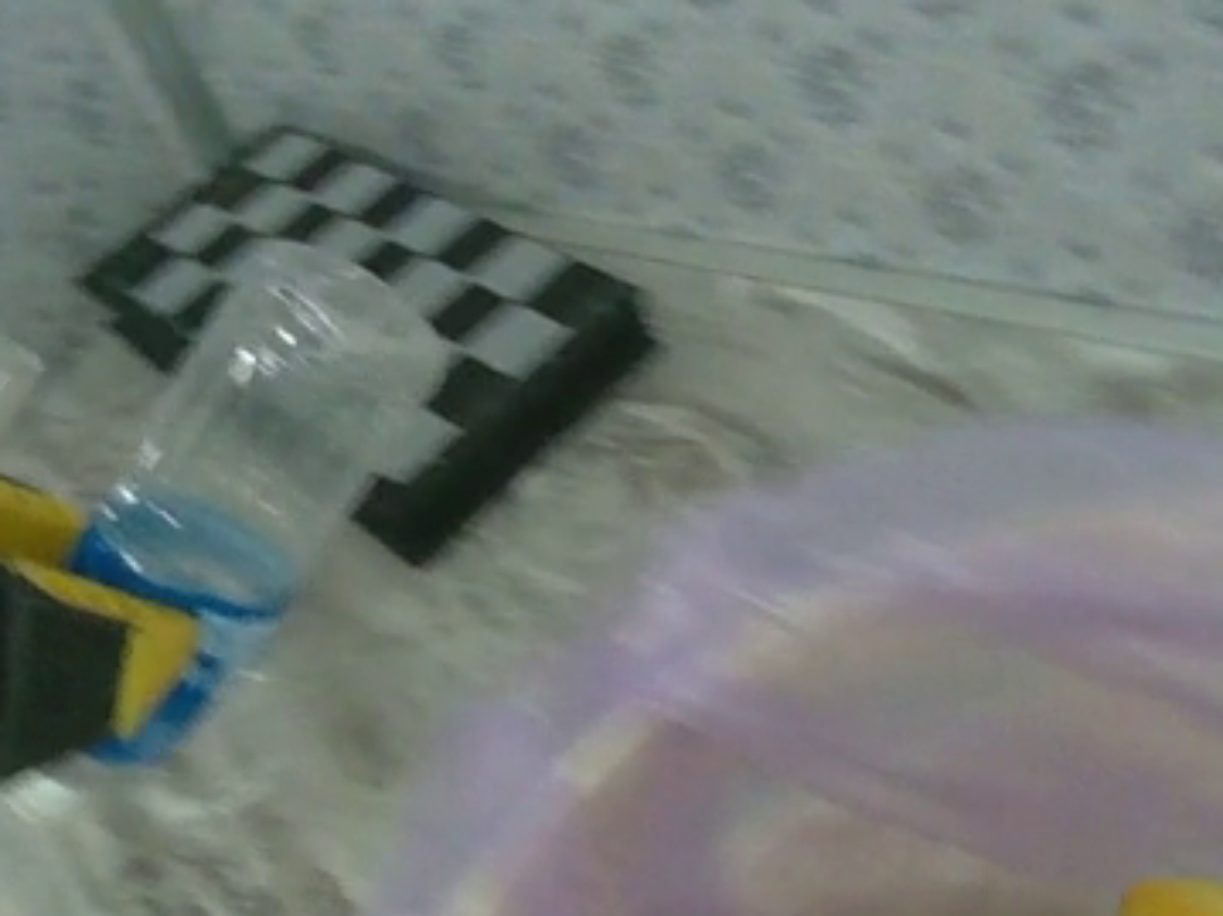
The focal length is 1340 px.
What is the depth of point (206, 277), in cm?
82.4
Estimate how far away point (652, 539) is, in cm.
62.7
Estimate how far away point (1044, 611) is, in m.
0.20
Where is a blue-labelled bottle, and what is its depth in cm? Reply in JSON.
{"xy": [315, 366], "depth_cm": 38.0}
